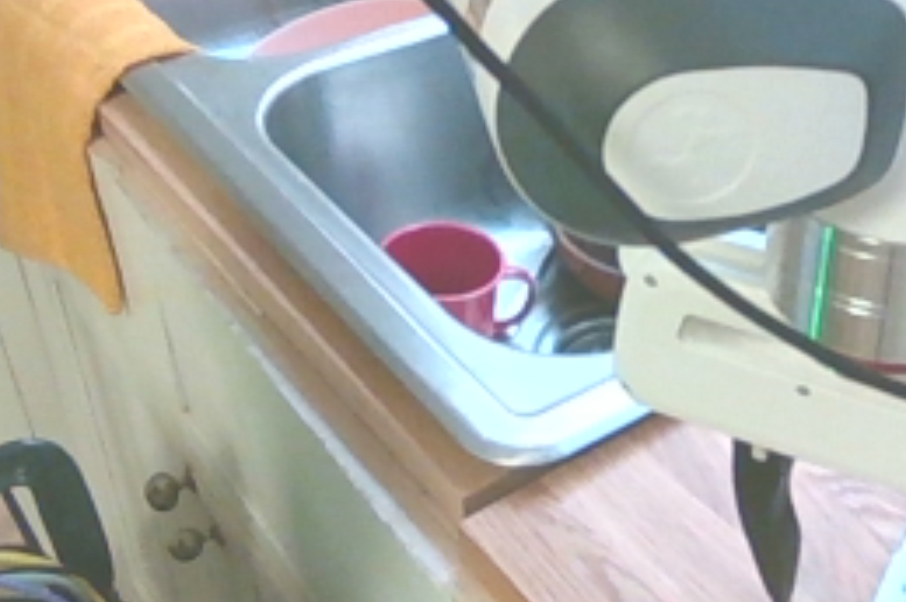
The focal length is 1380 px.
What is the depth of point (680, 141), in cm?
35.1
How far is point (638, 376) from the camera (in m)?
0.523
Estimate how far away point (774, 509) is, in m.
0.535
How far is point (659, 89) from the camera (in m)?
0.342
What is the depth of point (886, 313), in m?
0.420
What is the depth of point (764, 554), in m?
0.551
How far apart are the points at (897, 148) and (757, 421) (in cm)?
15.9
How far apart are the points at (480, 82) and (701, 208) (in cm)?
7.0
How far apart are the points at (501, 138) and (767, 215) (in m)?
0.074
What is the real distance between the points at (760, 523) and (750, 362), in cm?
8.5
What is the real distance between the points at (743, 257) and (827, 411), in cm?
6.2
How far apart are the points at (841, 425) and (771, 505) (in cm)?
6.4
